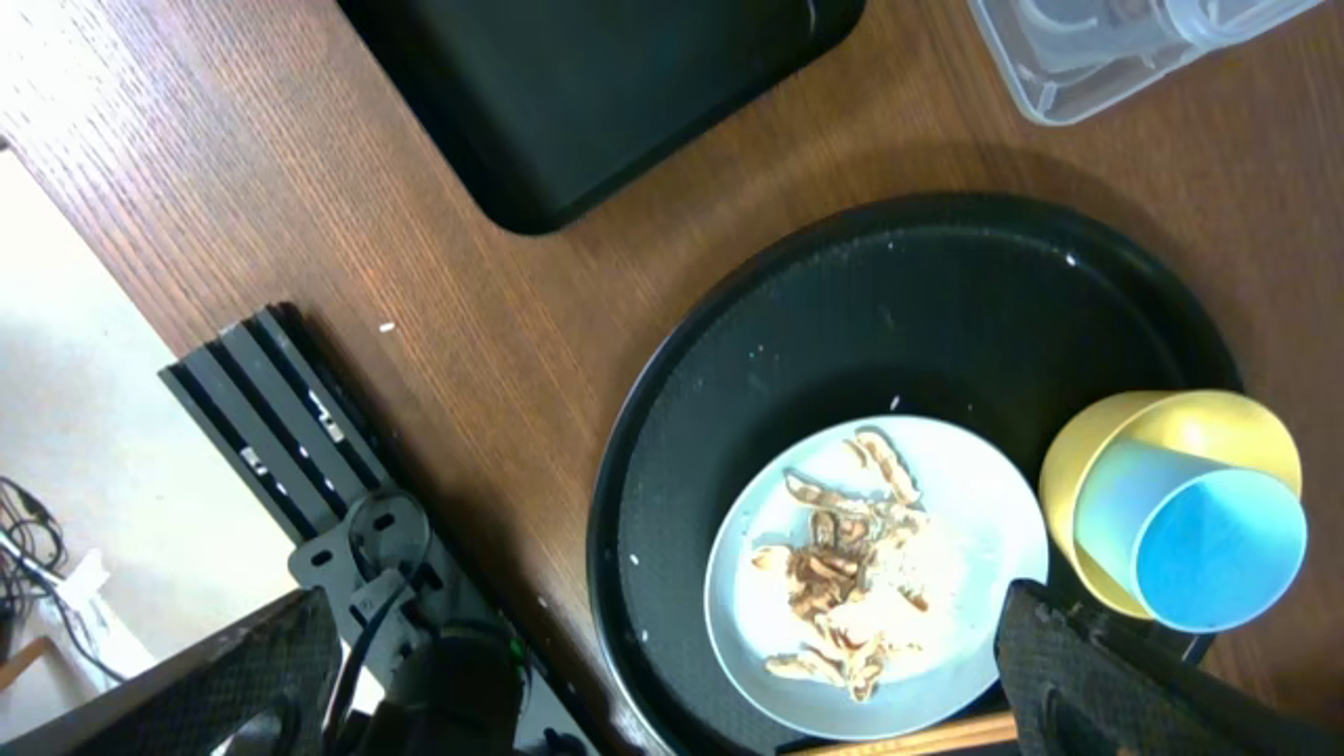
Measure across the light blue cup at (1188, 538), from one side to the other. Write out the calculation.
Real size ≈ 7.6 cm
Edge pixels: (1167, 624), (1207, 461)
Apparent size = √((1207 − 1167)² + (624 − 461)²) = 168 px
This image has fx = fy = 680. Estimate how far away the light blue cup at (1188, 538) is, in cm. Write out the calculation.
Distance = focal length × real size ÷ apparent size = 680 × 7.6 ÷ 168 = 30.8 cm
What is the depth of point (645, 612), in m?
0.371
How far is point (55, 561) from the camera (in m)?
1.092
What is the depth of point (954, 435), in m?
0.352
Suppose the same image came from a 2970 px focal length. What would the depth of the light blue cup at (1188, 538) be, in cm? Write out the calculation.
Distance = focal length × real size ÷ apparent size = 2970 × 7.6 ÷ 168 = 134.4 cm
